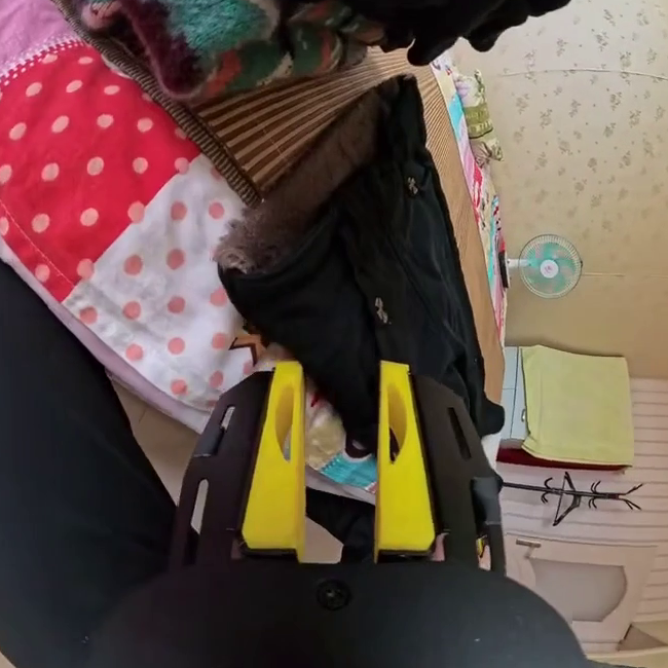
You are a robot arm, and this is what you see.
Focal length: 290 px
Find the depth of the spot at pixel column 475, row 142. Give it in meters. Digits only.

1.3

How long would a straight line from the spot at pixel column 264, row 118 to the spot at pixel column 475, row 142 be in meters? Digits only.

1.7

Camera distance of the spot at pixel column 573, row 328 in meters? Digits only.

2.3

